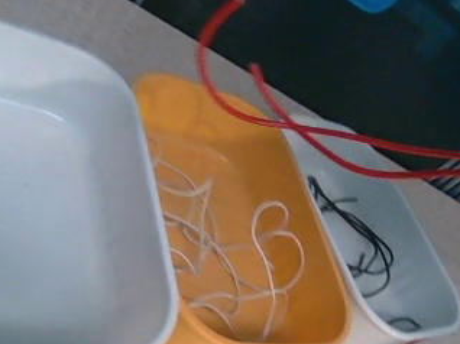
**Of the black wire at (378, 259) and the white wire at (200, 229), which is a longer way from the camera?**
The black wire is the farther one.

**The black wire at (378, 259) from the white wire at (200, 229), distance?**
roughly 24.5 cm

